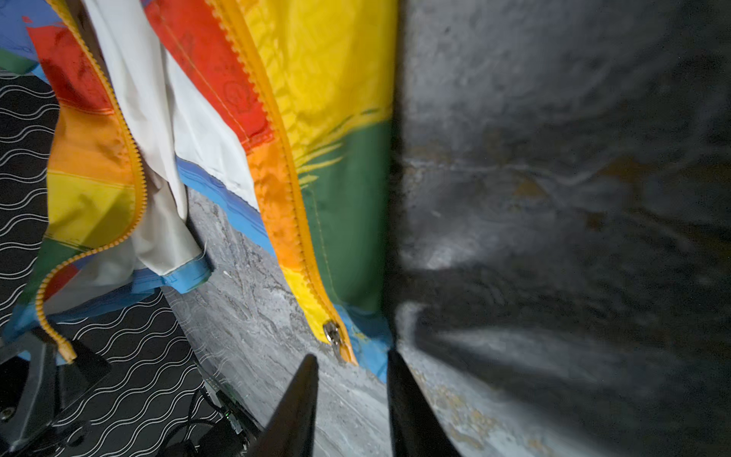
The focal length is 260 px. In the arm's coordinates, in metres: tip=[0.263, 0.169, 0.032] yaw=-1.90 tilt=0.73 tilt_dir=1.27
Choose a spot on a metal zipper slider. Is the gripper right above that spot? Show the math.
Metal zipper slider: pixel (331, 333)
Going straight down, the gripper lands at: (366, 348)
Gap right in the image ≈ -0.017 m
Gap up in the image ≈ 0.000 m
Image right, in the arm's axes = (cos(yaw), sin(yaw)) = (cos(-1.90), sin(-1.90)) = (-0.323, -0.946)
Image up, in the arm's axes = (-sin(yaw), cos(yaw)) = (0.946, -0.323)
Move = gap right × image right + gap up × image up = -0.017 × (-0.323, -0.946) + 0.000 × (0.946, -0.323) = (0.005, 0.016) m
Goal = tip + move = (0.263, 0.169) + (0.005, 0.016) = (0.268, 0.185) m
Length of the move = √(0.005² + 0.016²) = 0.017 m
Lined up (within 0.02 m)? 0.017 < 0.02, so yes
